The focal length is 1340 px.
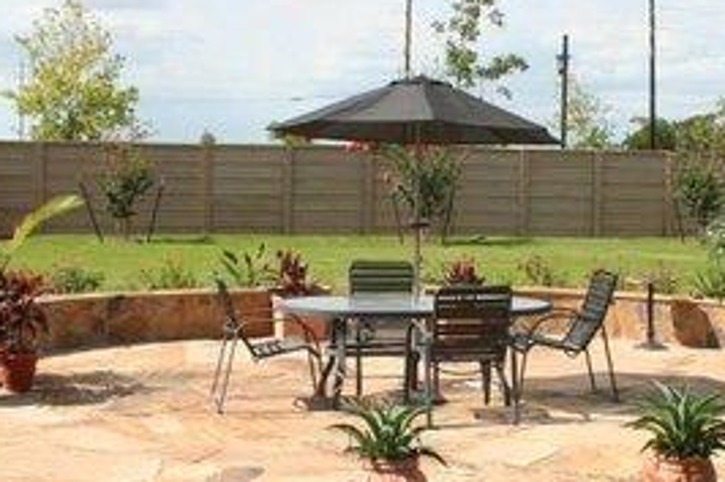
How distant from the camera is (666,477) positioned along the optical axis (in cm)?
576

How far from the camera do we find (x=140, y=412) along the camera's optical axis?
8.23 m

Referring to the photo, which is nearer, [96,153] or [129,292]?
[129,292]

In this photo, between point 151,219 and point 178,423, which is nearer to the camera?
point 178,423

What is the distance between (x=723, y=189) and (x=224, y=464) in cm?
1642

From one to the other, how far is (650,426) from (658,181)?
1813 cm

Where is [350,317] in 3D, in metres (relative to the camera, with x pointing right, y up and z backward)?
(-0.07, -0.46, -8.16)

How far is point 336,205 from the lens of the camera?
75.7ft

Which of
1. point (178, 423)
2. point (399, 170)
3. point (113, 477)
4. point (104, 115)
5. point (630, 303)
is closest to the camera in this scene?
point (113, 477)

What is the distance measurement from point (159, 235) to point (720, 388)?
571 inches

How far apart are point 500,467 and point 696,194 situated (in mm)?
16020

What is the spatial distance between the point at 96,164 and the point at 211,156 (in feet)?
6.28

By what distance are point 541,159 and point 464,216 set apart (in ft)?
5.55

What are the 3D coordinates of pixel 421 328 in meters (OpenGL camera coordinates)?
(0.37, -0.56, -8.53)

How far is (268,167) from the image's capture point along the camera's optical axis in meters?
23.0

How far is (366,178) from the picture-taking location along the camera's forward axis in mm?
22931

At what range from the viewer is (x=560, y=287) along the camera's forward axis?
12.9m

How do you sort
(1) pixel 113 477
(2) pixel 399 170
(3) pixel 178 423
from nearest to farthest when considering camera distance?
1. (1) pixel 113 477
2. (3) pixel 178 423
3. (2) pixel 399 170

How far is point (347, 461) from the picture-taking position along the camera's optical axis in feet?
22.6

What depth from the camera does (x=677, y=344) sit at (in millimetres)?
11395

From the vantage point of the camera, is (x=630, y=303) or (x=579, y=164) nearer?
(x=630, y=303)

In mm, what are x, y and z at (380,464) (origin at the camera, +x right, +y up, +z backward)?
(75, -937, -5602)

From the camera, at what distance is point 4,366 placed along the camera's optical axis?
8.92 metres
